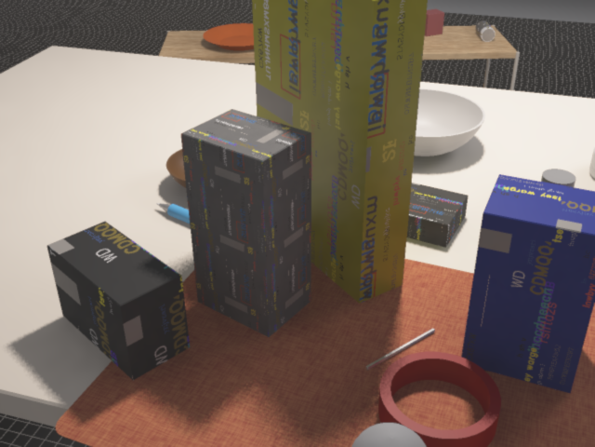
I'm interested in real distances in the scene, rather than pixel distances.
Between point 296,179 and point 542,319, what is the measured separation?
226 mm

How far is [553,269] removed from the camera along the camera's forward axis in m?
0.533

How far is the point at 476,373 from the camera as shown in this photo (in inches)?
22.41

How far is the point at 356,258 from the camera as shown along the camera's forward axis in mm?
664

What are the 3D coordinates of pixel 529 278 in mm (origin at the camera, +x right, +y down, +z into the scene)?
(177, 42, 545)

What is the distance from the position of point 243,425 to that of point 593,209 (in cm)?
31.4

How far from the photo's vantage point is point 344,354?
62.5 centimetres

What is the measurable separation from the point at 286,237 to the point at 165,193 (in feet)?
0.994

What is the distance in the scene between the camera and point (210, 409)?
57.2 cm

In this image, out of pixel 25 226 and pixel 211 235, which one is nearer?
pixel 211 235

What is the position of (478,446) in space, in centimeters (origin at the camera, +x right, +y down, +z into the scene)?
(13.3, 16.4, 52.7)

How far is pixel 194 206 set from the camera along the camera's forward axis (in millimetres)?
626

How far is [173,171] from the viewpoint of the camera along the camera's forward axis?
2.865 ft

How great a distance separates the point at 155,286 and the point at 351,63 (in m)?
0.240

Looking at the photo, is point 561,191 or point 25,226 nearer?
point 561,191

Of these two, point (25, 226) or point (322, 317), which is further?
point (25, 226)

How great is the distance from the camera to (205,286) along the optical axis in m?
0.668
